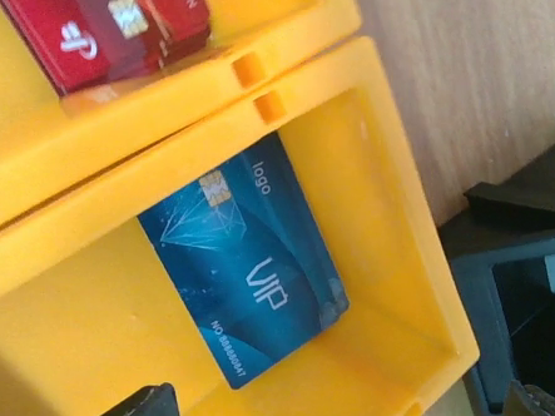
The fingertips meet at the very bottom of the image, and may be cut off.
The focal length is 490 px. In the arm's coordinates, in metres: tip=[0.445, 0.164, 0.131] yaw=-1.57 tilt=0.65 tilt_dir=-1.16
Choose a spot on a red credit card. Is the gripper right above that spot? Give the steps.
Red credit card: at (105, 9)
Where the gripper would land: (187, 288)
Error right in the image ≈ -0.017 m
Error up in the image ≈ 0.090 m
Image right, in the arm's axes = (cos(yaw), sin(yaw)) = (cos(-1.57), sin(-1.57)) = (0.001, -1.000)
Image up, in the arm's axes = (-sin(yaw), cos(yaw)) = (1.000, 0.001)
Move = error right × image right + error up × image up = -0.017 × (0.001, -1.000) + 0.090 × (1.000, 0.001) = (0.090, 0.017) m
New position = tip + move = (0.445, 0.164) + (0.090, 0.017) = (0.535, 0.181) m
Distance to move = √(0.090² + 0.017²) = 0.092 m
Lined up (within 0.02 m)? 0.092 ≥ 0.02, so no
